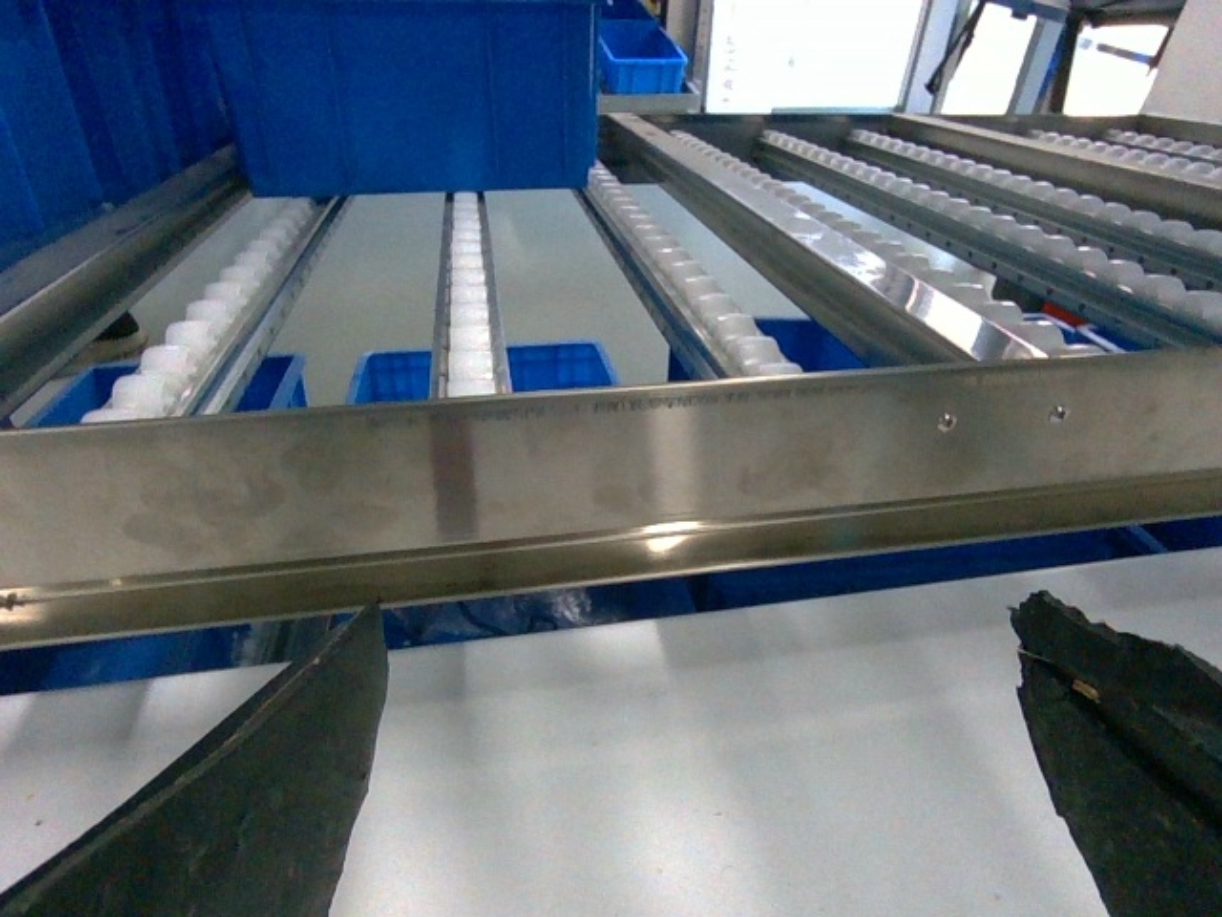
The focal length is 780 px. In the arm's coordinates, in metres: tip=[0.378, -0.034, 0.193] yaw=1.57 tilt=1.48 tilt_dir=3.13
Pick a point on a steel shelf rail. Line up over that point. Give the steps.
Steel shelf rail: pixel (575, 480)
Where the gripper would land: below the image
Error right in the image ≈ -0.023 m
Error up in the image ≈ 0.182 m
Image right, in the arm's axes = (cos(yaw), sin(yaw)) = (cos(1.57), sin(1.57)) = (0.001, 1.000)
Image up, in the arm's axes = (-sin(yaw), cos(yaw)) = (-1.000, 0.001)
Move = error right * image right + error up * image up = -0.023 * (0.001, 1.000) + 0.182 * (-1.000, 0.001) = (-0.182, -0.023) m
Goal = tip + move = (0.378, -0.034) + (-0.182, -0.023) = (0.196, -0.057) m
Length of the move = sqrt((-0.182)^2 + (-0.023)^2) = 0.183 m
Lined up before moving (within 0.02 m)? 0.183 >= 0.02, so no
